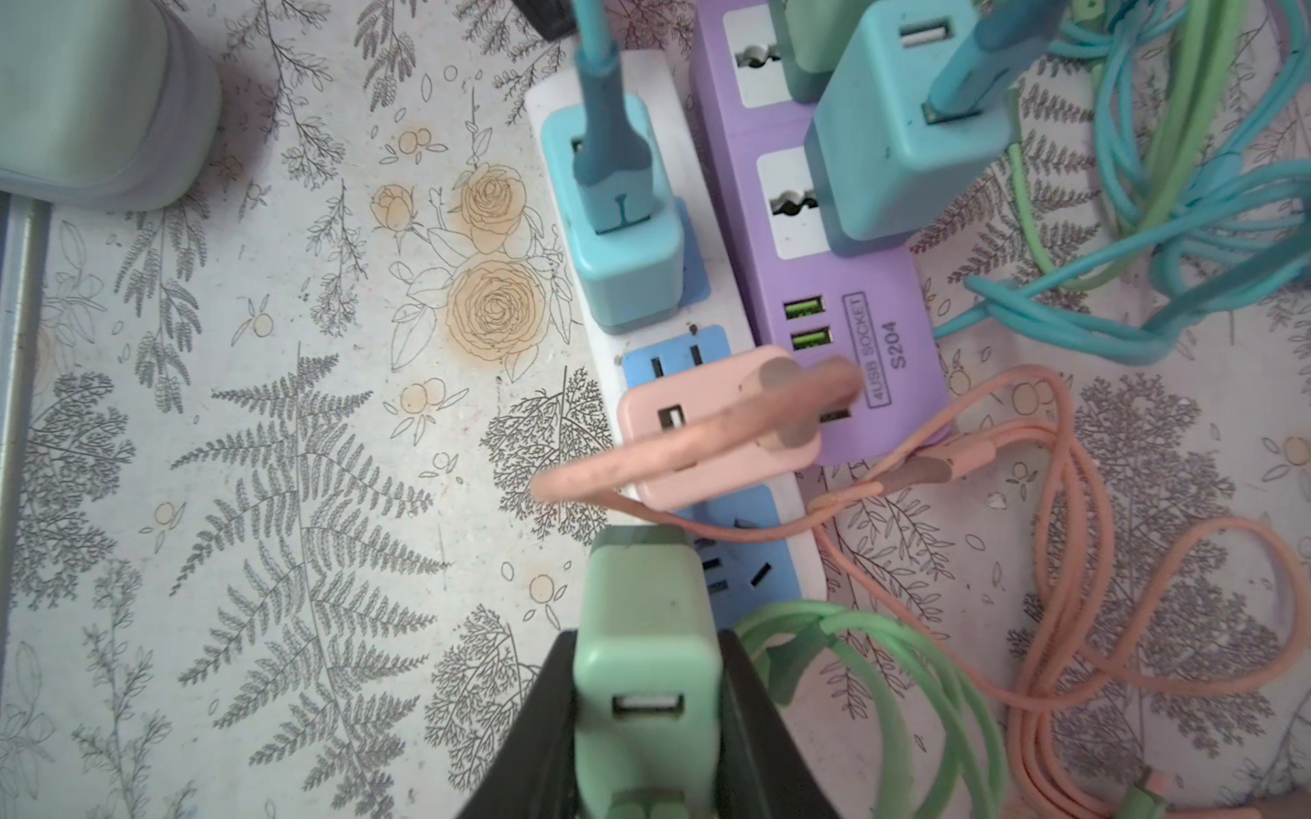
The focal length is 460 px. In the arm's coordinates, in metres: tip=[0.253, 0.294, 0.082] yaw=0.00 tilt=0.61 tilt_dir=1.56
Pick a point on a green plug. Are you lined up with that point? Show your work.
Green plug: pixel (646, 708)
Spot straight below the gripper: (642, 661)
Offset right in the image ≈ 0.000 m
Offset up in the image ≈ 0.000 m
Image right, in the arm's axes = (cos(yaw), sin(yaw)) = (cos(0.00), sin(0.00)) = (1.000, 0.000)
Image up, in the arm's axes = (-sin(yaw), cos(yaw)) = (0.000, 1.000)
Move = offset right · image right + offset up · image up = 0.000 · (1.000, 0.000) + 0.000 · (0.000, 1.000) = (0.000, 0.000) m
Target = tip + move = (0.253, 0.294) + (0.000, 0.000) = (0.253, 0.294) m
Length of the move = √(0.000² + 0.000²) = 0.000 m
Lined up (within 0.02 m)? 0.000 < 0.02, so yes
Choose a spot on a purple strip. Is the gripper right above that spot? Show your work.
Purple strip: pixel (913, 301)
Spot straight below the gripper: (642, 661)
Offset right in the image ≈ 0.084 m
Offset up in the image ≈ 0.085 m
Image right, in the arm's axes = (cos(yaw), sin(yaw)) = (cos(0.00), sin(0.00)) = (1.000, 0.000)
Image up, in the arm's axes = (-sin(yaw), cos(yaw)) = (0.000, 1.000)
Move = offset right · image right + offset up · image up = 0.084 · (1.000, 0.000) + 0.085 · (0.000, 1.000) = (0.084, 0.085) m
Target = tip + move = (0.253, 0.294) + (0.084, 0.085) = (0.337, 0.379) m
Length of the move = √(0.084² + 0.085²) = 0.120 m
Lined up (within 0.02 m)? 0.120 ≥ 0.02, so no
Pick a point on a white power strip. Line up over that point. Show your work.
White power strip: pixel (605, 347)
Spot straight below the gripper: (642, 661)
Offset right in the image ≈ -0.012 m
Offset up in the image ≈ 0.073 m
Image right, in the arm's axes = (cos(yaw), sin(yaw)) = (cos(0.00), sin(0.00)) = (1.000, 0.000)
Image up, in the arm's axes = (-sin(yaw), cos(yaw)) = (0.000, 1.000)
Move = offset right · image right + offset up · image up = -0.012 · (1.000, 0.000) + 0.073 · (0.000, 1.000) = (-0.012, 0.073) m
Target = tip + move = (0.253, 0.294) + (-0.012, 0.073) = (0.241, 0.367) m
Length of the move = √((-0.012)² + 0.073²) = 0.074 m
Already lined up (within 0.02 m)? 0.074 ≥ 0.02, so no
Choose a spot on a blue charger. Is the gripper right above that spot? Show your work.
Blue charger: pixel (623, 248)
Spot straight below the gripper: (642, 661)
Offset right in the image ≈ -0.005 m
Offset up in the image ≈ 0.082 m
Image right, in the arm's axes = (cos(yaw), sin(yaw)) = (cos(0.00), sin(0.00)) = (1.000, 0.000)
Image up, in the arm's axes = (-sin(yaw), cos(yaw)) = (0.000, 1.000)
Move = offset right · image right + offset up · image up = -0.005 · (1.000, 0.000) + 0.082 · (0.000, 1.000) = (-0.005, 0.082) m
Target = tip + move = (0.253, 0.294) + (-0.005, 0.082) = (0.248, 0.376) m
Length of the move = √((-0.005)² + 0.082²) = 0.082 m
Lined up (within 0.02 m)? 0.082 ≥ 0.02, so no
